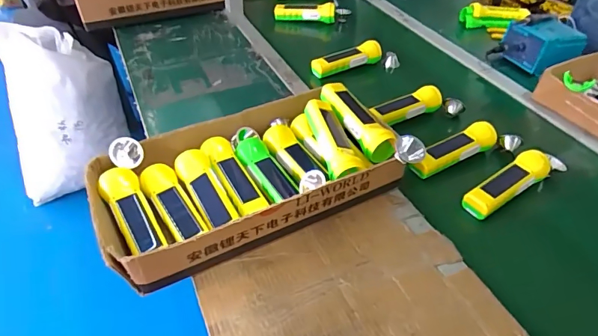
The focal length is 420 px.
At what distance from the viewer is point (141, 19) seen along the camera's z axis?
3.521 ft

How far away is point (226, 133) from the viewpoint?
67.3 cm

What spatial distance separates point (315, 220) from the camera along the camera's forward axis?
597 mm

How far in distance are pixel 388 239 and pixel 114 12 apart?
0.877m

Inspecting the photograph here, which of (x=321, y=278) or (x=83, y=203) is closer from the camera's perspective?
(x=321, y=278)

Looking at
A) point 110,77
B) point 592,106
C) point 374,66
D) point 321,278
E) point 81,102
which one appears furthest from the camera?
point 110,77

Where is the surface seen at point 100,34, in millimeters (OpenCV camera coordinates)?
(-768, -519, 1639)

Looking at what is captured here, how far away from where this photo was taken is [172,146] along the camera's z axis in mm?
633

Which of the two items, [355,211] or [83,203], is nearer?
[355,211]

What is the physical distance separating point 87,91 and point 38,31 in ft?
1.110

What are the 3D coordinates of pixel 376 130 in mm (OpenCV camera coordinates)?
(116, -56, 622)

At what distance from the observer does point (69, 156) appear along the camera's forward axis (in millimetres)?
1465

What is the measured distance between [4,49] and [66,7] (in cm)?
26.6

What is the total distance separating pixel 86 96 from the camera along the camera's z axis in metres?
1.391

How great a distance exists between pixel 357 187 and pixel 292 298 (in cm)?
17.8

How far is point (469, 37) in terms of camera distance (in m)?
1.169

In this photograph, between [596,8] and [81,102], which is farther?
[81,102]

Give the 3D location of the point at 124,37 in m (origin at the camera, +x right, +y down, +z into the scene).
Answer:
(-0.422, -0.316, 1.025)

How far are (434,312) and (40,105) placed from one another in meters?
1.471

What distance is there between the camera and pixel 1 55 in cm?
148.3

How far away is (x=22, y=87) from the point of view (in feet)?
4.841

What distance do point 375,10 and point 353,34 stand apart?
0.093m

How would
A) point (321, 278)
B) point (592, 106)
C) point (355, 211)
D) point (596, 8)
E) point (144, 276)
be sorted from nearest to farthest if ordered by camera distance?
point (144, 276)
point (321, 278)
point (355, 211)
point (592, 106)
point (596, 8)
